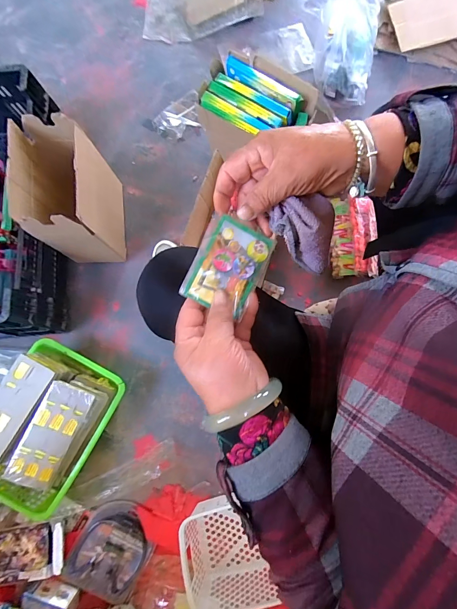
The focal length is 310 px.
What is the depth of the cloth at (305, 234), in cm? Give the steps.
Edges: (316, 194), (316, 274)
True size ~ 7.6 cm
Size in pixels = 274 - 194 = 80 px
Depth = focal length * true size / size in pixels = 310 * 7.6 / 80 = 29.4 cm
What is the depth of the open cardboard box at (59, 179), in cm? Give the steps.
Edges: (65, 115), (66, 256)
True size ~ 33.6 cm
Size in pixels = sqrt((66 - 65)**2 + (256 - 115)**2) = 141 px
Depth = focal length * true size / size in pixels = 310 * 33.6 / 141 = 73.9 cm
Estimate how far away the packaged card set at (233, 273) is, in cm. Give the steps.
Edges: (248, 224), (209, 308)
True size ~ 8.7 cm
Size in pixels = sqrt((248 - 209)**2 + (308 - 224)**2) = 93 px
Depth = focal length * true size / size in pixels = 310 * 8.7 / 93 = 29.0 cm
